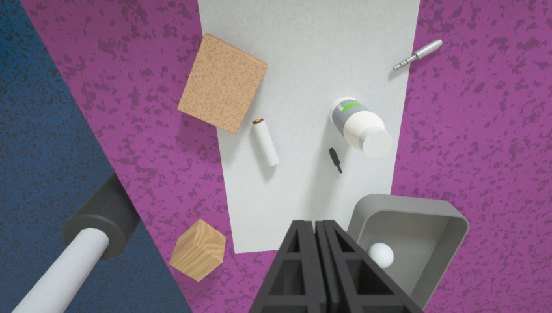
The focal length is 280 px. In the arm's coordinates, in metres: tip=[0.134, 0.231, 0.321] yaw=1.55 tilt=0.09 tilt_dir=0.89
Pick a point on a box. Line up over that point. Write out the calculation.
Box: pixel (221, 84)
Where the gripper would land: (270, 76)
Error right in the image ≈ -0.057 m
Error up in the image ≈ -0.002 m
Image right, in the arm's axes = (cos(yaw), sin(yaw)) = (cos(1.55), sin(1.55)) = (0.021, 1.000)
Image up, in the arm's axes = (-sin(yaw), cos(yaw)) = (-1.000, 0.021)
Move = error right × image right + error up × image up = -0.057 × (0.021, 1.000) + (-0.002) × (-1.000, 0.021) = (0.001, -0.057) m
Target = tip + move = (0.134, 0.231) + (0.001, -0.057) = (0.135, 0.174) m
Distance to move = √(0.001² + (-0.057)²) = 0.057 m
Lined up before moving (within 0.02 m)? 0.057 ≥ 0.02, so no
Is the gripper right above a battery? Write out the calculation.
Battery: pixel (265, 141)
Where the gripper would land: (270, 76)
Error right in the image ≈ -0.009 m
Error up in the image ≈ -0.081 m
Image right, in the arm's axes = (cos(yaw), sin(yaw)) = (cos(1.55), sin(1.55)) = (0.021, 1.000)
Image up, in the arm's axes = (-sin(yaw), cos(yaw)) = (-1.000, 0.021)
Move = error right × image right + error up × image up = -0.009 × (0.021, 1.000) + (-0.081) × (-1.000, 0.021) = (0.081, -0.011) m
Target = tip + move = (0.134, 0.231) + (0.081, -0.011) = (0.215, 0.220) m
Distance to move = √(0.081² + (-0.011)²) = 0.082 m
Lined up (within 0.02 m)? 0.082 ≥ 0.02, so no
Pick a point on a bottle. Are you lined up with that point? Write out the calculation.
Bottle: pixel (360, 127)
Where the gripper would land: (270, 76)
Error right in the image ≈ 0.090 m
Error up in the image ≈ -0.038 m
Image right, in the arm's axes = (cos(yaw), sin(yaw)) = (cos(1.55), sin(1.55)) = (0.021, 1.000)
Image up, in the arm's axes = (-sin(yaw), cos(yaw)) = (-1.000, 0.021)
Move = error right × image right + error up × image up = 0.090 × (0.021, 1.000) + (-0.038) × (-1.000, 0.021) = (0.040, 0.089) m
Target = tip + move = (0.134, 0.231) + (0.040, 0.089) = (0.174, 0.320) m
Distance to move = √(0.040² + 0.089²) = 0.098 m
Lined up (within 0.02 m)? 0.098 ≥ 0.02, so no
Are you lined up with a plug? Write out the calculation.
Plug: pixel (335, 159)
Where the gripper would land: (270, 76)
Error right in the image ≈ 0.090 m
Error up in the image ≈ -0.116 m
Image right, in the arm's axes = (cos(yaw), sin(yaw)) = (cos(1.55), sin(1.55)) = (0.021, 1.000)
Image up, in the arm's axes = (-sin(yaw), cos(yaw)) = (-1.000, 0.021)
Move = error right × image right + error up × image up = 0.090 × (0.021, 1.000) + (-0.116) × (-1.000, 0.021) = (0.118, 0.088) m
Target = tip + move = (0.134, 0.231) + (0.118, 0.088) = (0.252, 0.319) m
Distance to move = √(0.118² + 0.088²) = 0.147 m
Lined up (within 0.02 m)? 0.147 ≥ 0.02, so no
